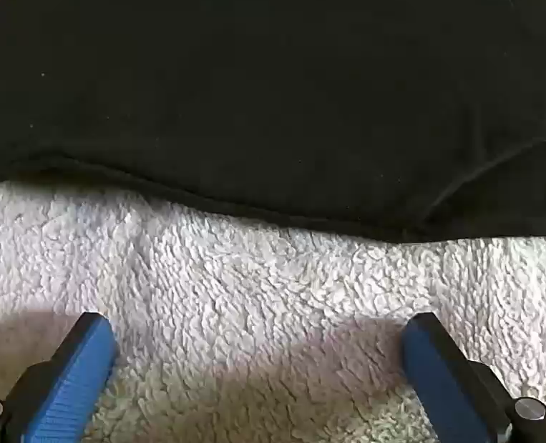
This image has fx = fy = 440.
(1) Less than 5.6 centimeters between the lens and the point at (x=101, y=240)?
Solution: nope
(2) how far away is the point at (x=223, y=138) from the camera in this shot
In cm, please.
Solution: about 14.7 centimeters
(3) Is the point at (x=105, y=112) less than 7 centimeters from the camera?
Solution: nope
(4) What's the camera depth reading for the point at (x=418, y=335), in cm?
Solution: about 10.1 centimeters
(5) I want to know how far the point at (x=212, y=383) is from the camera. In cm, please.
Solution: about 10.6 centimeters
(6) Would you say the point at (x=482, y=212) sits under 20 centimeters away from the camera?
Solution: yep
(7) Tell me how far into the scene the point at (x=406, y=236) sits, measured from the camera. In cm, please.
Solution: about 12.3 centimeters
